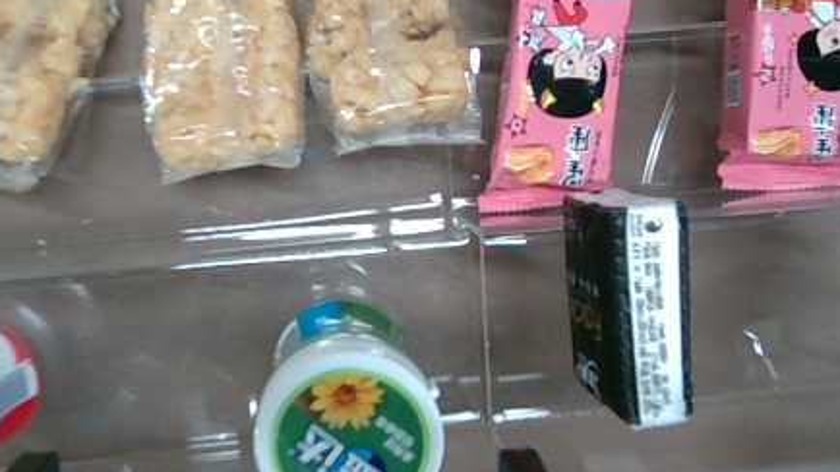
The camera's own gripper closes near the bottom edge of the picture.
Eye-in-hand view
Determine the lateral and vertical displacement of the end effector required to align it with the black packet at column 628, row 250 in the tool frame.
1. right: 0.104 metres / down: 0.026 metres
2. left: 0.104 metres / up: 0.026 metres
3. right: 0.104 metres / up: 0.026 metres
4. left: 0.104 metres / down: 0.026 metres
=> 3
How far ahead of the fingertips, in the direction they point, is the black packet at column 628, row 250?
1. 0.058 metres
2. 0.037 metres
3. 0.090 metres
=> 3
